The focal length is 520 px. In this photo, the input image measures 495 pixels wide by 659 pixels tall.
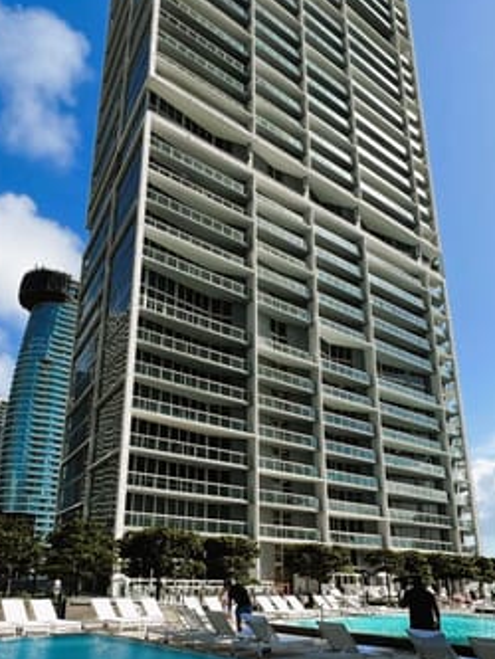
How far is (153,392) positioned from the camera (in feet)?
112

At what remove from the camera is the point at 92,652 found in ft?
39.4

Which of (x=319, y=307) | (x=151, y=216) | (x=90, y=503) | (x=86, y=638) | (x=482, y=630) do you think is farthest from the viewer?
(x=319, y=307)

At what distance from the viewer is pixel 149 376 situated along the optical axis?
3285 centimetres

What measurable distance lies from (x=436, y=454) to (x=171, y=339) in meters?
28.5

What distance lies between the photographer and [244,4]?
170 feet

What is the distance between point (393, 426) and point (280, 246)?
1901 centimetres

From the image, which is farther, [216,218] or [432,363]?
[432,363]

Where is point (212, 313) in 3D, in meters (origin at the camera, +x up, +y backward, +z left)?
(0.87, -40.08, 2.78)

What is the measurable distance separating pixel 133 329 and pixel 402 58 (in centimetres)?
5679

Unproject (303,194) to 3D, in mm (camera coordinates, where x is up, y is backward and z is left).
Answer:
(11789, -51749, -4852)

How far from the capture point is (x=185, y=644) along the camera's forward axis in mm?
12692

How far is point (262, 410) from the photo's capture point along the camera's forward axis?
3762 cm

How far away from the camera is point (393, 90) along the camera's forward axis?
221ft

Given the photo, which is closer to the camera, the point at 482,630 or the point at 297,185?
the point at 482,630

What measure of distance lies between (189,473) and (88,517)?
23.5ft

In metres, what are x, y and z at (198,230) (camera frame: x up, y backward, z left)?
(7.04, -40.87, 3.87)

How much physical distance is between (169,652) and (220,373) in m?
26.6

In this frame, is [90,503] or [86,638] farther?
[90,503]

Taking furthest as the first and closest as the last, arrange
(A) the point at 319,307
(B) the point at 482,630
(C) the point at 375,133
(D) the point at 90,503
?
(C) the point at 375,133
(A) the point at 319,307
(D) the point at 90,503
(B) the point at 482,630

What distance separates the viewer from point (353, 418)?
4526 cm

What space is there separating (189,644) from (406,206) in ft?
185

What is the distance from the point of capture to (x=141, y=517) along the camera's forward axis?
28775mm
